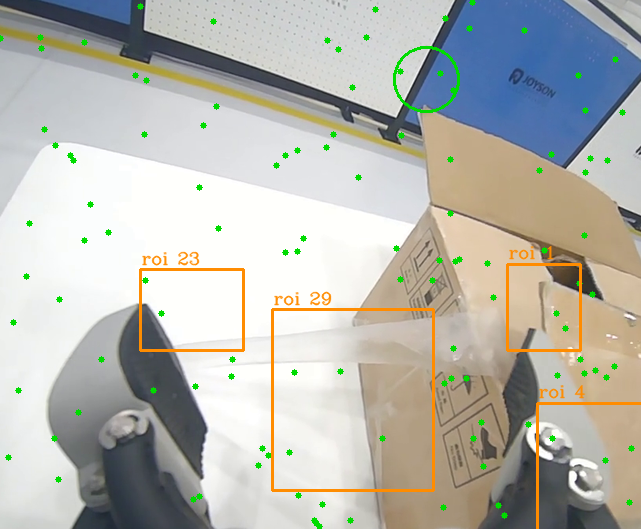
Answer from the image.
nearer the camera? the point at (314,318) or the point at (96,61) point at (314,318)
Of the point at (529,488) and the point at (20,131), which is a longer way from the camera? point at (20,131)
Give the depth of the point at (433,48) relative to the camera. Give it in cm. 221
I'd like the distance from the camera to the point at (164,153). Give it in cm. 161
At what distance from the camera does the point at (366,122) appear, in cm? 254
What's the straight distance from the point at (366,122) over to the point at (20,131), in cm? 182
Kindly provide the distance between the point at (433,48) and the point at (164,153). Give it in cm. 159
